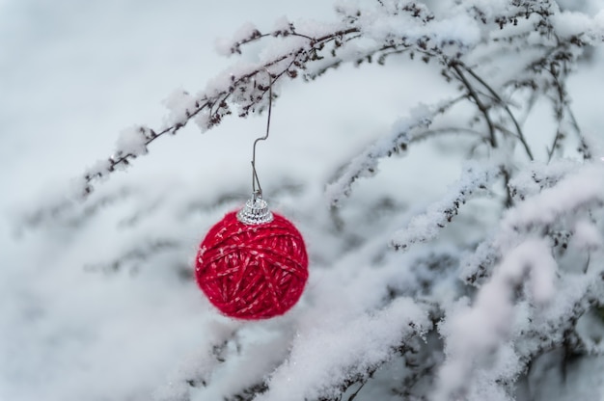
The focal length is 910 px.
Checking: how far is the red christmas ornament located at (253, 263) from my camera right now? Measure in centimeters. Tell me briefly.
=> I'd estimate 43.7 cm.
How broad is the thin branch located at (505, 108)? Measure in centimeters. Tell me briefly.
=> 0.3 cm or so.
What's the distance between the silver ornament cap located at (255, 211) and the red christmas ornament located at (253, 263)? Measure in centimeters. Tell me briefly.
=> Roughly 2.8 cm in a straight line.
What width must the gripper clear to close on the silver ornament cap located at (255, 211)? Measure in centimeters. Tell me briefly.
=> Around 1.6 cm, I'd say.
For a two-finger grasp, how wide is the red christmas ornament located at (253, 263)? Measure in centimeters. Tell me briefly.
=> Probably around 5.4 cm.
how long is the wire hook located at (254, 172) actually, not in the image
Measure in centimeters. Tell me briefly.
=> It's about 6.7 cm long.
